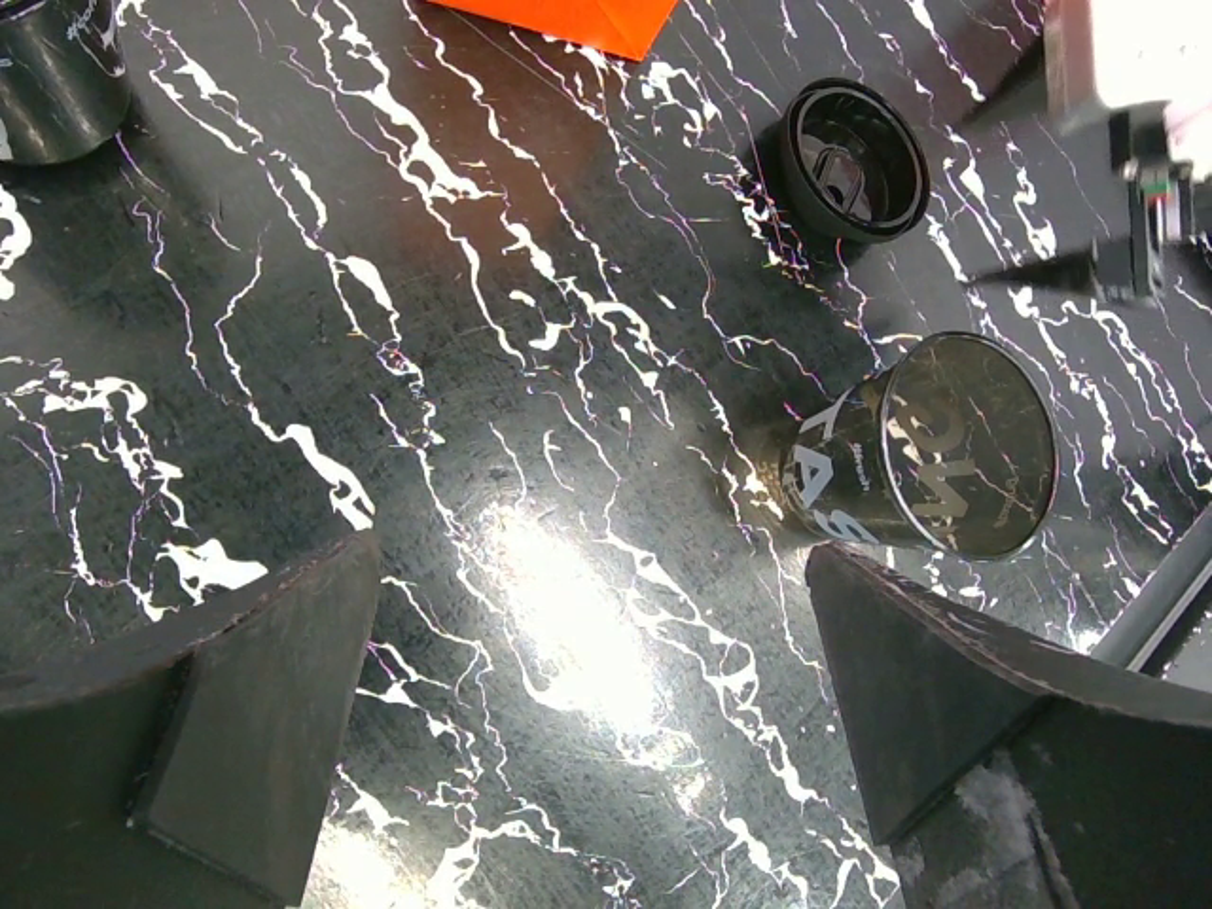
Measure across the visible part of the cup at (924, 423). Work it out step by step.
Physical size ≈ 8.1 cm
Edge pixels: (908, 545), (937, 335)
Size in pixels = √((937 - 908)² + (545 - 335)²) = 212 px
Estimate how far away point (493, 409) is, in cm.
31.2
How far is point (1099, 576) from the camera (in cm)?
42.0
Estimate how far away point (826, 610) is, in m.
0.14
